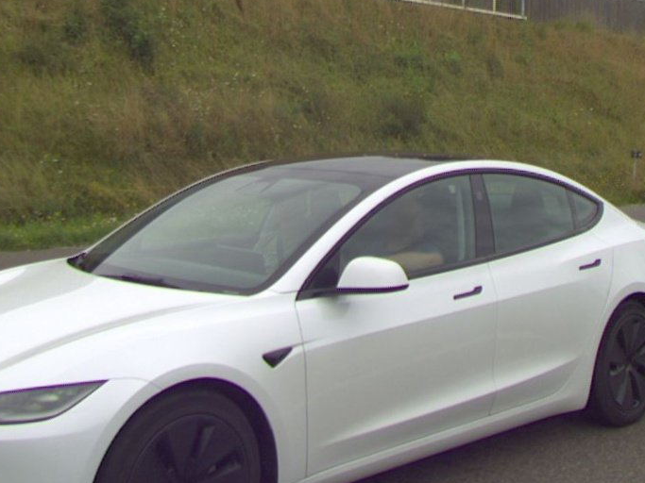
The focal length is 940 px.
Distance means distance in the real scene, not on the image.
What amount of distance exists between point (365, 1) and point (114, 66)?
1208 cm

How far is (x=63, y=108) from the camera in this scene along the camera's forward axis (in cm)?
1908

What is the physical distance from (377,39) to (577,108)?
777 centimetres

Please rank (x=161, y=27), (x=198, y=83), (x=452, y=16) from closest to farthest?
(x=198, y=83), (x=161, y=27), (x=452, y=16)

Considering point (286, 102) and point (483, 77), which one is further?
point (483, 77)

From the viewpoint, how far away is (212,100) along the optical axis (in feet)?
70.9

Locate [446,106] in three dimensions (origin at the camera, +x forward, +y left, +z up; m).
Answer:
(28.29, -3.75, 3.96)

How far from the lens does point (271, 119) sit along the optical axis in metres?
22.2

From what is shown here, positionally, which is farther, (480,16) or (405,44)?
(480,16)

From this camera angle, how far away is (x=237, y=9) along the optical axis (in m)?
26.6

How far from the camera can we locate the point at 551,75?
111 ft

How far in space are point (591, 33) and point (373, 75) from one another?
15953 millimetres

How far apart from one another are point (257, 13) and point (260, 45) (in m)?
1.72

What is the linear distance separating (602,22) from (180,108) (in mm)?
29998

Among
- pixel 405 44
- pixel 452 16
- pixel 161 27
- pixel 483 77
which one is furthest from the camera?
pixel 452 16

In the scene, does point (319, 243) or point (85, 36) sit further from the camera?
point (85, 36)

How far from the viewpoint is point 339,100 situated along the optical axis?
24.2m

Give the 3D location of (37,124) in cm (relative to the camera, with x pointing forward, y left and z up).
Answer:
(1810, 560, 219)

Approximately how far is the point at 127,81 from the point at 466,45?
15058mm

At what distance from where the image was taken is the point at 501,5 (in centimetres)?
3925

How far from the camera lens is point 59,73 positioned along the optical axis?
20429mm

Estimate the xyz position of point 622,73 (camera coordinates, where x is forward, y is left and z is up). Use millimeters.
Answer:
(38070, -12226, 6619)

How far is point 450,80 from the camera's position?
2975 centimetres
